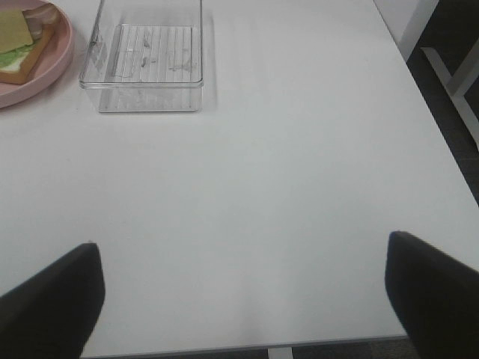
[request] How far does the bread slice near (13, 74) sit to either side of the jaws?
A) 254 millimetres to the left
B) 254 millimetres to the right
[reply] A
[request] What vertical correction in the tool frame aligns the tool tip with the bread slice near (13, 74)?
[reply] 15 millimetres up
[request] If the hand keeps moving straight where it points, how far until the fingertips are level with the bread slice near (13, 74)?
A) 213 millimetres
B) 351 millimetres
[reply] B
